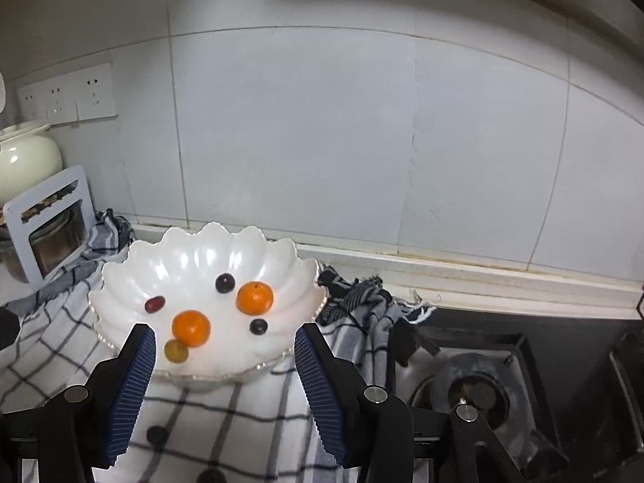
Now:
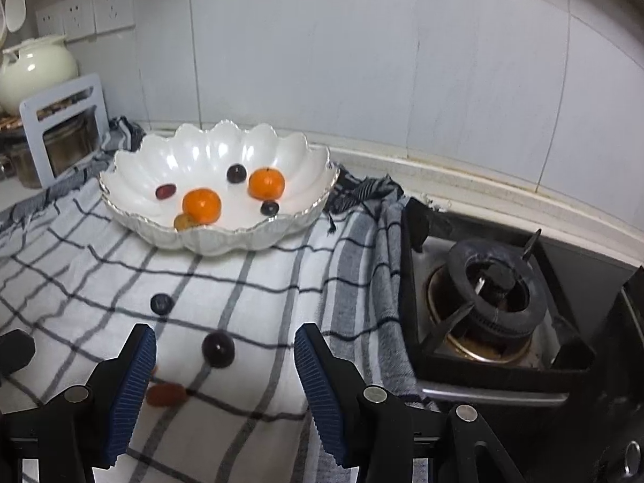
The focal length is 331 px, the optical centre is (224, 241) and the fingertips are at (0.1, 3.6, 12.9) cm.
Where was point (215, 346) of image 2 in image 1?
out of view
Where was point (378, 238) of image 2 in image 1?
[365, 359]
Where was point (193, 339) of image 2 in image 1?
[188, 469]
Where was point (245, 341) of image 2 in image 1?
[236, 472]
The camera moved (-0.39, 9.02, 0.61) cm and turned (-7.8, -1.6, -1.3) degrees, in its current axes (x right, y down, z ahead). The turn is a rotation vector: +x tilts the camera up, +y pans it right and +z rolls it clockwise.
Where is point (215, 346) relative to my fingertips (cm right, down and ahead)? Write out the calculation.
Match in image 1: out of view, so can't triangulate
Depth by eye ~ 23.9 cm
Right of the camera ~ -0.7 cm
Down from the camera ~ 7.8 cm
Offset = (right, down, depth) - fingertips = (-0.7, 7.8, 23.9) - (0.1, 3.6, 12.9) = (-0.8, 4.2, 11.0) cm
Is that point where the fingertips would close? no
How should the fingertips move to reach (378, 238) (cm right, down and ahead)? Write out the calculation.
Match in image 1: (365, 359)
Lens distortion: too large to triangulate
Depth by eye ~ 31.0 cm
Right of the camera ~ 15.5 cm
Down from the camera ~ -0.3 cm
Offset = (right, down, depth) - fingertips = (15.5, -0.3, 31.0) - (0.1, 3.6, 12.9) = (15.4, -3.9, 18.1) cm
Is that point where the fingertips would close? no
